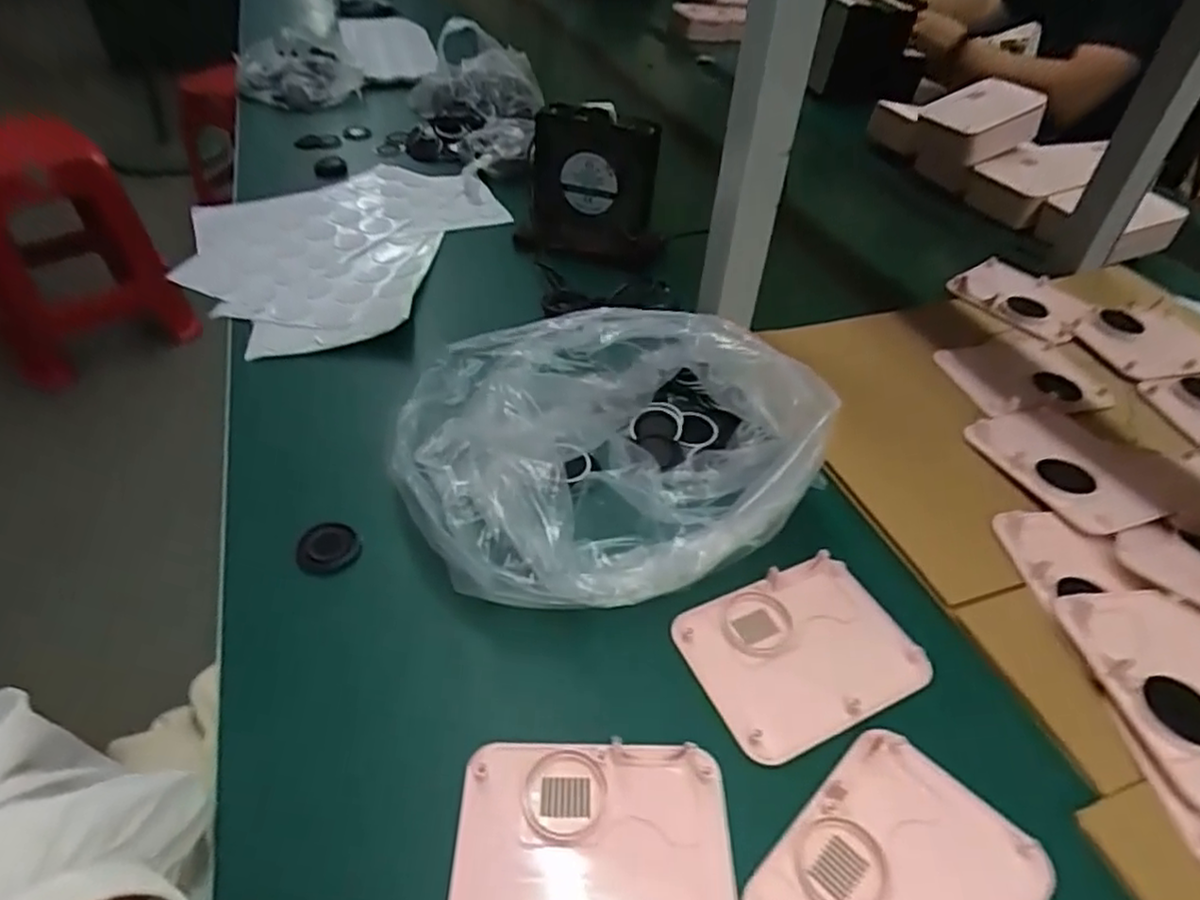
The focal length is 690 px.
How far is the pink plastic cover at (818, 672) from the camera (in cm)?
40.2
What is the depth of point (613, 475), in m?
0.390
